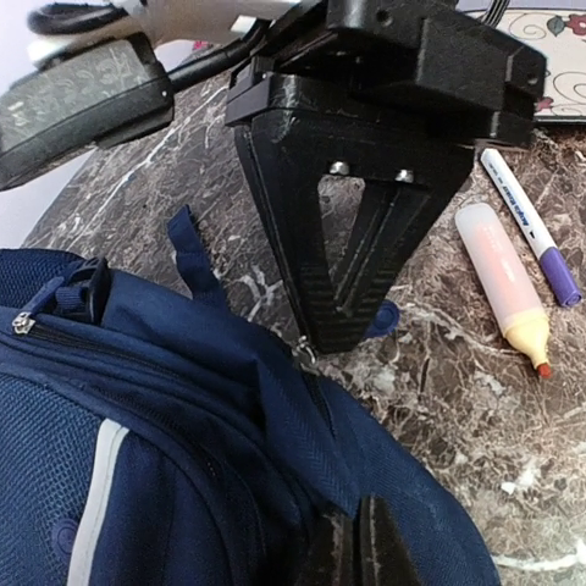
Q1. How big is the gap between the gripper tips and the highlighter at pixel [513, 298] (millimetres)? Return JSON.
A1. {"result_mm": 132}

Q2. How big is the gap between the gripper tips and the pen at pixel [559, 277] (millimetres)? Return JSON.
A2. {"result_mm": 155}

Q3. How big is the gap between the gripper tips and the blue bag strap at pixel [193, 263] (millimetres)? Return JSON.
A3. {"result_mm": 218}

